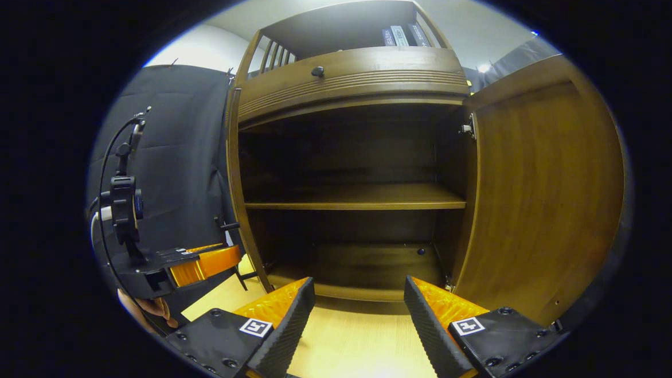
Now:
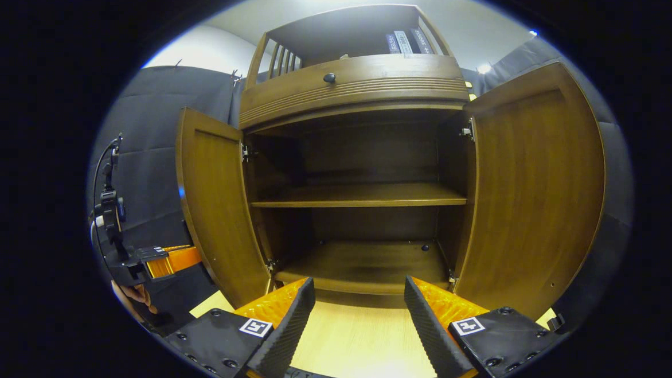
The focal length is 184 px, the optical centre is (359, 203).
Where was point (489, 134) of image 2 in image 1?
[491, 131]
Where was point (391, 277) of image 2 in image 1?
[386, 282]
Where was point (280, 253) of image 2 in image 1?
[269, 256]
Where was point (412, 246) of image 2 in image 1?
[408, 249]
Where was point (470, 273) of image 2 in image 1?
[468, 280]
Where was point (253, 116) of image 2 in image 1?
[242, 113]
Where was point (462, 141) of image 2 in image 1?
[462, 140]
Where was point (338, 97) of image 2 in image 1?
[330, 90]
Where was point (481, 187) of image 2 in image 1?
[482, 188]
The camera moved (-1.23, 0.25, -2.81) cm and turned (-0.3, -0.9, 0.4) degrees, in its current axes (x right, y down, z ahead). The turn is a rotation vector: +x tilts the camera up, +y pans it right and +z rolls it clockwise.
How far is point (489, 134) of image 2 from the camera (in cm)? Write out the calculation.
Same point in image 1: (491, 131)
Lens distortion: too large to triangulate
Depth by eye ≈ 22.6 cm
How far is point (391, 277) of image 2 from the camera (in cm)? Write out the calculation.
Same point in image 1: (386, 282)
Lens distortion: too large to triangulate
Depth by eye ≈ 51.2 cm
